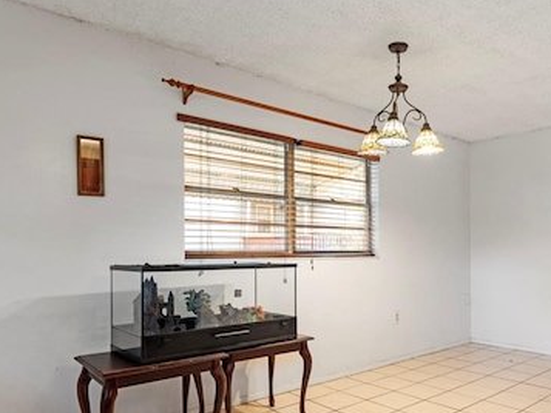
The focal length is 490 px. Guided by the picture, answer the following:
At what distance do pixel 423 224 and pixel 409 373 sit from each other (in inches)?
64.6

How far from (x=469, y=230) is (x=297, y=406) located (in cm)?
329

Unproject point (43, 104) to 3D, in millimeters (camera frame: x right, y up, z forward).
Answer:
(-1282, 568, 3124)

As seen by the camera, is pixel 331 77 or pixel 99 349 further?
pixel 331 77

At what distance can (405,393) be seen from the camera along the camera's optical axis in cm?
369

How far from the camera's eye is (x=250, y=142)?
398 cm

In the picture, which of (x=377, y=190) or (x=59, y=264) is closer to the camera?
(x=59, y=264)

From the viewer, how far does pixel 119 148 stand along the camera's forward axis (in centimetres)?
334

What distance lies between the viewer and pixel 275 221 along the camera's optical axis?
13.3 feet

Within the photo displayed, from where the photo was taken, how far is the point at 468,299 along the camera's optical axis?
556 cm

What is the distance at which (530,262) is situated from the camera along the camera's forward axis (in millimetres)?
5012

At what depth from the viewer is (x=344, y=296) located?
4342 millimetres

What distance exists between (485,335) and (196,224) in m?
3.79

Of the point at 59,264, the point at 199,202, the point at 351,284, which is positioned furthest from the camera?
the point at 351,284

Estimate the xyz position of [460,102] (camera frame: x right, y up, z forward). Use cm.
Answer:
(168, 95, 428)

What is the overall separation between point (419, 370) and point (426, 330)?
79 cm

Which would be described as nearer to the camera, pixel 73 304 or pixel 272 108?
pixel 73 304

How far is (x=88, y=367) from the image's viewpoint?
8.85 feet

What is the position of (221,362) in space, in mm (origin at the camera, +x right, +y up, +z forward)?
(-300, -906, 2834)

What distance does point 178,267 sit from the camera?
301cm

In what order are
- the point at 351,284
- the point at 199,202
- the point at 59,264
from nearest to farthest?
the point at 59,264 → the point at 199,202 → the point at 351,284

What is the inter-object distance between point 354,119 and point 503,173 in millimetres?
2094

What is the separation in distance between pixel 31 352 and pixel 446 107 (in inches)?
147
